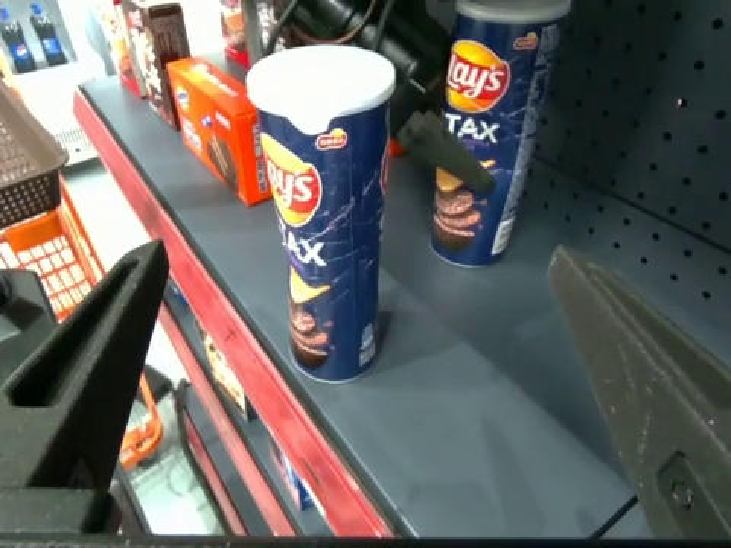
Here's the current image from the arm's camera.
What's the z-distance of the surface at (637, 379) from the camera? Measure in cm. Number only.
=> 9.1
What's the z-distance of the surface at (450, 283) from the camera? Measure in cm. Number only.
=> 41.1
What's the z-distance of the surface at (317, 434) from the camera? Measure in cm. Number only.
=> 32.5
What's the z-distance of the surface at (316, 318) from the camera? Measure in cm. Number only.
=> 30.7
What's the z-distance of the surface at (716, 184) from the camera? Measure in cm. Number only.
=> 36.4
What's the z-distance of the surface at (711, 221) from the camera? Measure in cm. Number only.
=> 37.7
